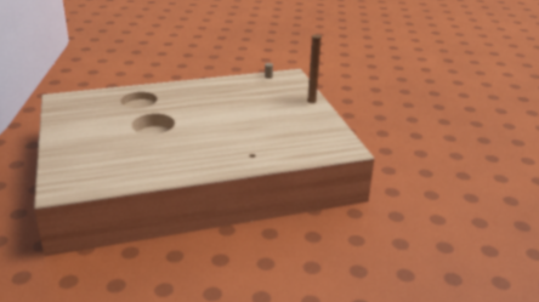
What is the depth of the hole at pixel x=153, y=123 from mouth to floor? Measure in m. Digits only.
0.009
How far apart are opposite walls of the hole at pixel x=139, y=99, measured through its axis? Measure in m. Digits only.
0.022
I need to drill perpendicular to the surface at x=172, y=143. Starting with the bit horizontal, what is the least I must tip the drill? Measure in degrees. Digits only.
90
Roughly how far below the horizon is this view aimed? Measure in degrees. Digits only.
32
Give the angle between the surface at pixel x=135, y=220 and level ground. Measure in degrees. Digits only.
90
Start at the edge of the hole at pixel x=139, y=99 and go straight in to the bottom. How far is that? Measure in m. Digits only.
0.006
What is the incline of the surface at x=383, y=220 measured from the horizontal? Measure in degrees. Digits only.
0
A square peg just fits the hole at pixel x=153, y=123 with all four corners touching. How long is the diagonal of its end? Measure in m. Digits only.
0.024
